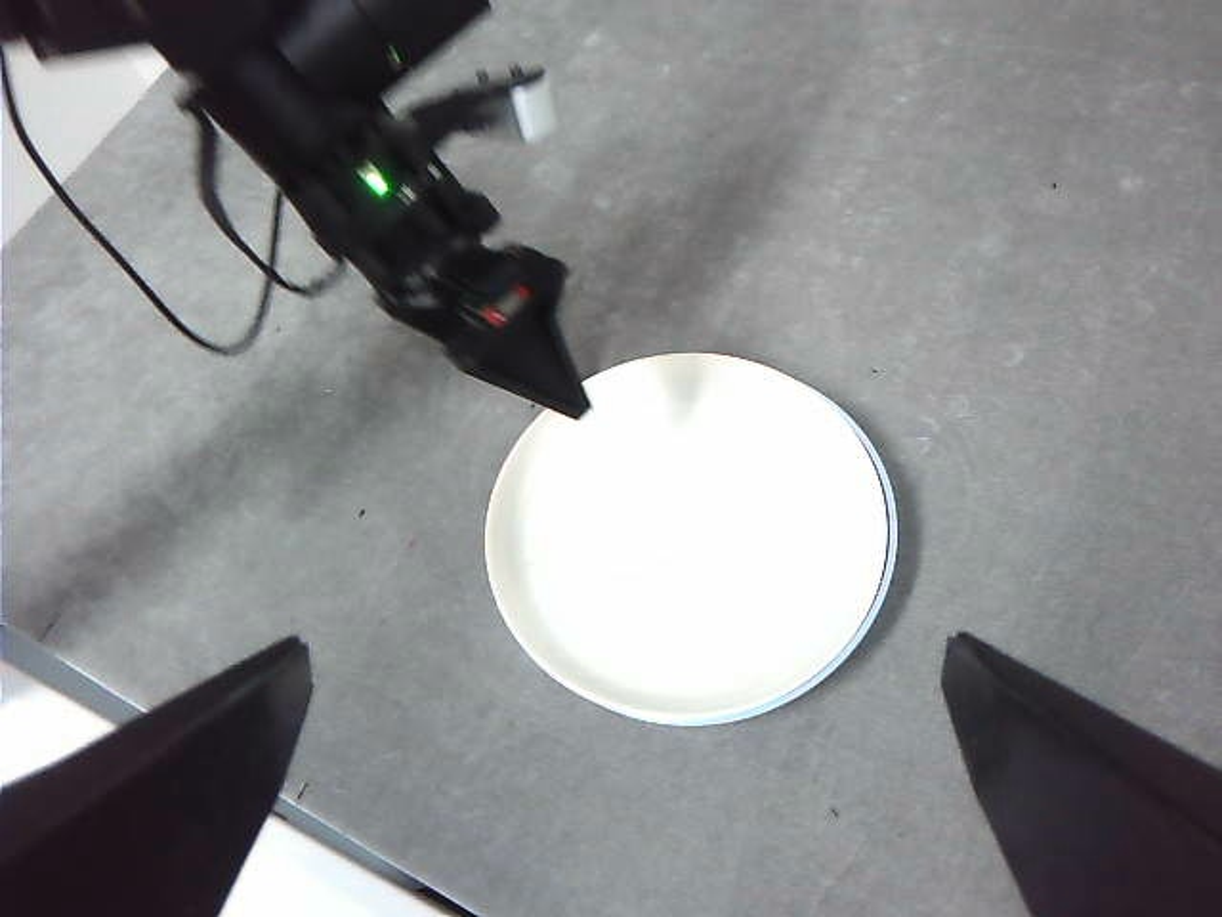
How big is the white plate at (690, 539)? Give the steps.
True span ≈ 21.5 cm
Opposite edges: (508, 455), (871, 621)
Span in the image = √((871 − 508)² + (621 − 455)²) = 399 px
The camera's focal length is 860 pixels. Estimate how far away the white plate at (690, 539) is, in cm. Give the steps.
Depth = focal length × true span / span in the image = 860 × 21.5 / 399 = 46.3 cm
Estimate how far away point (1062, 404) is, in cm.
45.0
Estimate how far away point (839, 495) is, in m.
0.450
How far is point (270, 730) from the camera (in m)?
0.110
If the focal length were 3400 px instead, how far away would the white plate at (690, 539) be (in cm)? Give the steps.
Depth = focal length × true span / span in the image = 3400 × 21.5 / 399 = 183.2 cm
